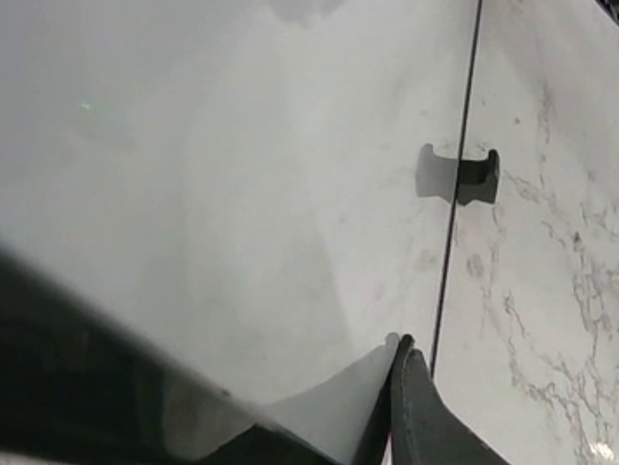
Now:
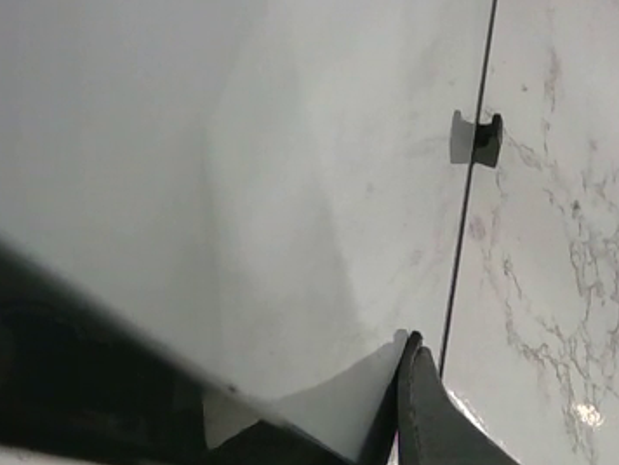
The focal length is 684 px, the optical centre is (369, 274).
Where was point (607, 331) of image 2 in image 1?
[616, 366]
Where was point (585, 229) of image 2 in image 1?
[587, 261]
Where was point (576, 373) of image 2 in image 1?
[586, 412]
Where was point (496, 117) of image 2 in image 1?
[492, 153]
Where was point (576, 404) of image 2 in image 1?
[588, 445]
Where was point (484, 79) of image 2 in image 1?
[466, 112]
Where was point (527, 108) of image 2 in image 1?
[521, 141]
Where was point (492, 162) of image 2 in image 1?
[491, 198]
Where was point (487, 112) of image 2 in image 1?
[478, 146]
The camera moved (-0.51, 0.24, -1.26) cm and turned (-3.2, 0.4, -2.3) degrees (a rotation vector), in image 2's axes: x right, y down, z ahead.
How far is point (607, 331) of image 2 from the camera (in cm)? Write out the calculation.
Same point in image 1: (616, 366)
Lens distortion: small
Without the rotation = (616, 366) rotated by (3.2, -0.4, 2.3) degrees = (606, 337)
Disparity in y = 337 − 331 = 6 px, too small to triangulate
Estimated depth ≈ 43.8 cm
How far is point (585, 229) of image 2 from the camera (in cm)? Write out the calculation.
Same point in image 1: (587, 261)
Lens distortion: small
Without the rotation = (587, 261) rotated by (3.2, -0.4, 2.3) degrees = (583, 231)
Disparity in x = 583 − 585 = -2 px, too small to triangulate
Estimated depth ≈ 42.8 cm
